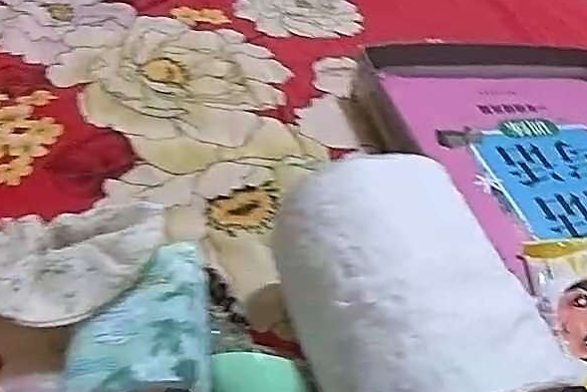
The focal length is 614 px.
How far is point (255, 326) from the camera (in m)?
0.276
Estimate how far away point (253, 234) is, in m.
0.308
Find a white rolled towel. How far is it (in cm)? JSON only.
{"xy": [418, 309], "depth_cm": 20.8}
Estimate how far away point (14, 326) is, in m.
0.211
